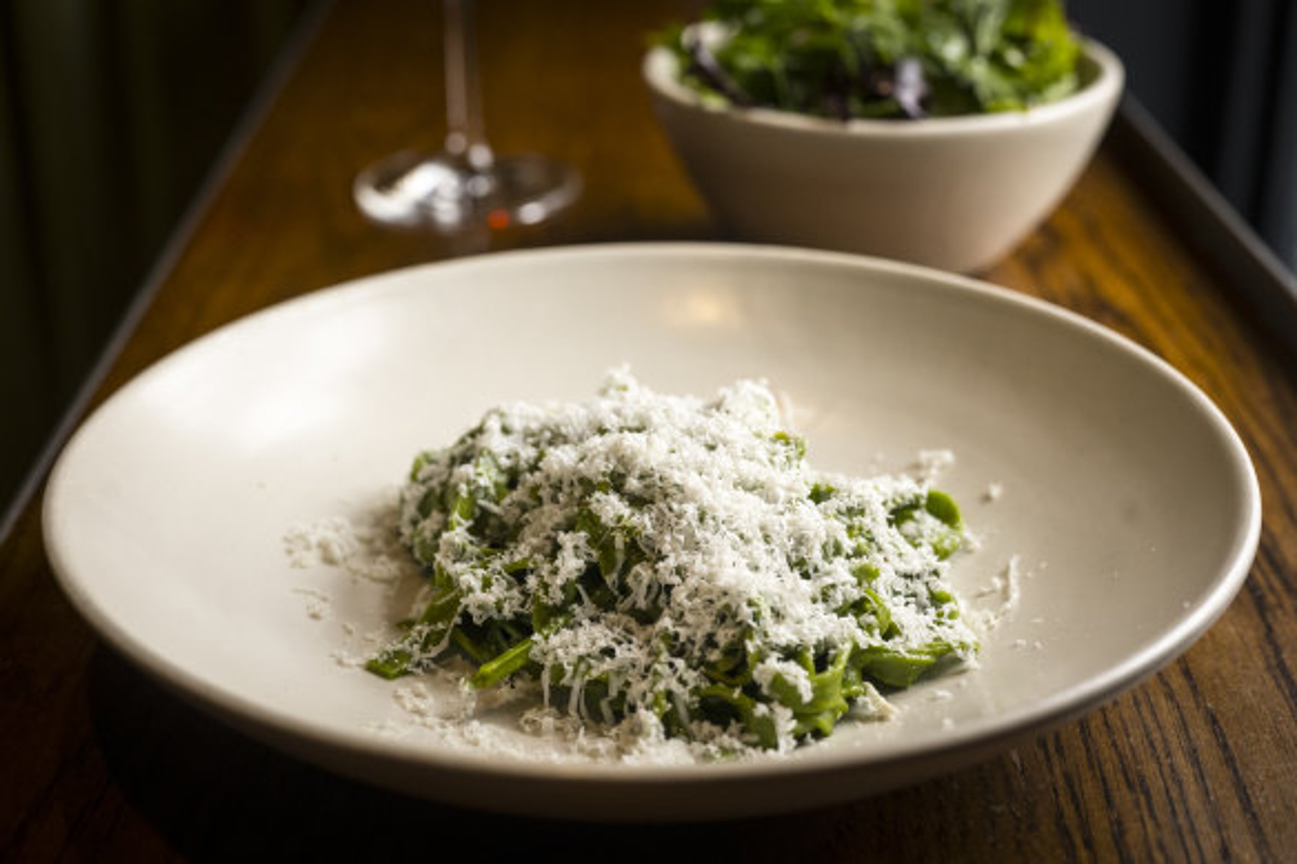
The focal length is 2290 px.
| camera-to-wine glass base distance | 0.82 meters. |
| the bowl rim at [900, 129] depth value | 0.69 meters. |
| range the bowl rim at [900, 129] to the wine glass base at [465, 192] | 0.19 meters. |
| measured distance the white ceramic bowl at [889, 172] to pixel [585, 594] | 0.23 meters. |
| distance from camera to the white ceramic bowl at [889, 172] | 0.70 meters. |
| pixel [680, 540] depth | 0.51 meters. |
